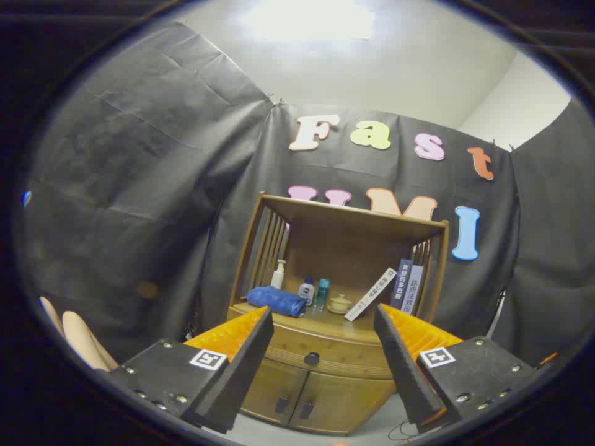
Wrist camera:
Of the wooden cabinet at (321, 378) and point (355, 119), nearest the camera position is the wooden cabinet at (321, 378).
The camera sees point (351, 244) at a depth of 31.4 inches.
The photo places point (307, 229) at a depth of 34.0 inches.
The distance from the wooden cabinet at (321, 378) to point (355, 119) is 59.2 inches.
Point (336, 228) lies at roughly 29.3 inches from the camera.
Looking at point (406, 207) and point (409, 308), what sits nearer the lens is point (409, 308).
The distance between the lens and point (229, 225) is 36.7 inches.
